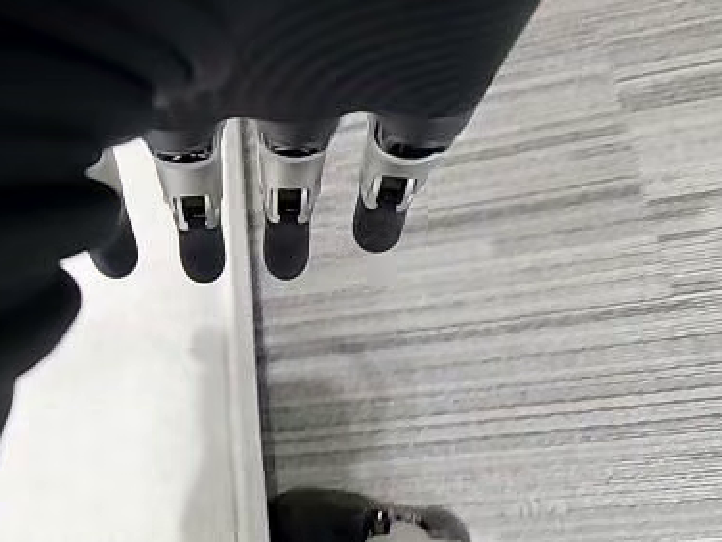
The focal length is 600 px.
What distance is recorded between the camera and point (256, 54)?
7.5 cm

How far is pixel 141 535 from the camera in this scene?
212 millimetres

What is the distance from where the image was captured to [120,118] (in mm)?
64

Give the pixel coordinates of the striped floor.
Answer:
(659, 179)

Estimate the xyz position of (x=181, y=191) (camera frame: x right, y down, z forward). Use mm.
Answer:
(-45, -20, 147)

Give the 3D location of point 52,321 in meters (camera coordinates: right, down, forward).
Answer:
(-0.036, 0.006, 0.066)

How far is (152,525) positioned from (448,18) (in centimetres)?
20.6

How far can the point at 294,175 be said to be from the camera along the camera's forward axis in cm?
15.9

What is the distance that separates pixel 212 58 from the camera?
71 mm

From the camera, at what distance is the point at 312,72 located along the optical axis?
3.34 inches

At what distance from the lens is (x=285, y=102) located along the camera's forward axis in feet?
0.30

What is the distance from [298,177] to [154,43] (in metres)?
0.10

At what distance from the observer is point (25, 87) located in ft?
0.16
